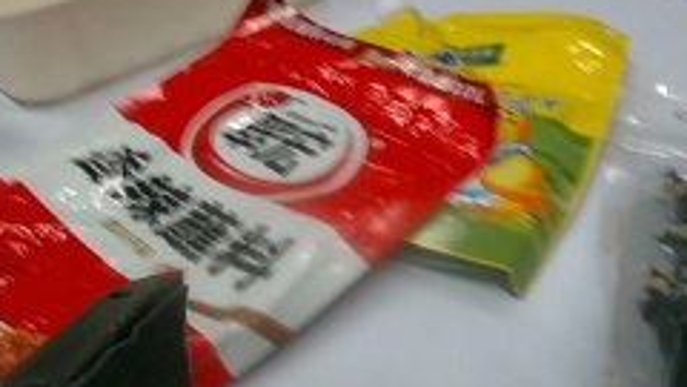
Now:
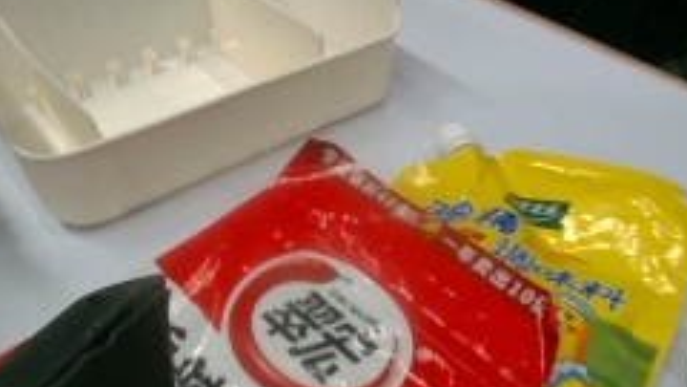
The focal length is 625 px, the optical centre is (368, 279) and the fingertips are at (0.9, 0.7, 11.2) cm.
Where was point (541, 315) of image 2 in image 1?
[483, 103]
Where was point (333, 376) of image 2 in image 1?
[294, 169]
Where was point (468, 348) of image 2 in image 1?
[417, 136]
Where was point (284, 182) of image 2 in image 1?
[231, 34]
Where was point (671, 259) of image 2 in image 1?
[598, 74]
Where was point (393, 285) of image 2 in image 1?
[343, 99]
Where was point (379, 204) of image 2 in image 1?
[324, 41]
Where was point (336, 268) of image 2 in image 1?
[288, 93]
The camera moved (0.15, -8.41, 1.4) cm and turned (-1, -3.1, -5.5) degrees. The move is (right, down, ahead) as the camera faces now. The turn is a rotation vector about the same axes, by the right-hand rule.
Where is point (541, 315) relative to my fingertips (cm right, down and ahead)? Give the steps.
In image 1: (483, 103)
Lens distortion: small
Without the rotation = (483, 103) rotated by (1, 3.1, 5.5) degrees = (536, 103)
Disparity in y = 103 - 315 = -212 px
Pixels from centre = 103 - 279 = -176 px
Depth = (focal length * move down - pixels from centre * move ahead) / disparity = (625 * (-8.41) - (-176) * 1.4) / (-212) = (-5256.25 - (-246.4)) / (-212) = -5009.85 / (-212) = 23.6 cm
Right of the camera = (x - centre x) * depth / focal length = (541 - 368) * 23.6 / 625 = 6.5 cm
Down from the camera = (y - centre y) * depth / focal length = (315 - 279) * 23.6 / 625 = 1.4 cm
From the fingertips = (right, down, depth) - fingertips = (6.5, 1.4, 23.6) - (0.9, 0.7, 11.2) = (5.6, 0.7, 12.4) cm
If I closed now, would that point be between the fingertips? no
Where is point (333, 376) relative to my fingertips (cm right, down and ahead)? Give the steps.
In image 1: (294, 169)
Lens distortion: small
Without the rotation = (294, 169) rotated by (1, 3.1, 5.5) degrees = (339, 153)
Disparity in y = 153 - 376 = -223 px
Pixels from centre = 153 - 279 = -126 px
Depth = (focal length * move down - pixels from centre * move ahead) / disparity = (625 * (-8.41) - (-126) * 1.4) / (-223) = (-5256.25 - (-176.4)) / (-223) = -5079.85 / (-223) = 22.8 cm
Right of the camera = (x - centre x) * depth / focal length = (333 - 368) * 22.8 / 625 = -1.3 cm
Down from the camera = (y - centre y) * depth / focal length = (376 - 279) * 22.8 / 625 = 3.5 cm
From the fingertips = (right, down, depth) - fingertips = (-1.3, 3.5, 22.8) - (0.9, 0.7, 11.2) = (-2.2, 2.8, 11.6) cm
If I closed now, would that point be between the fingertips? no
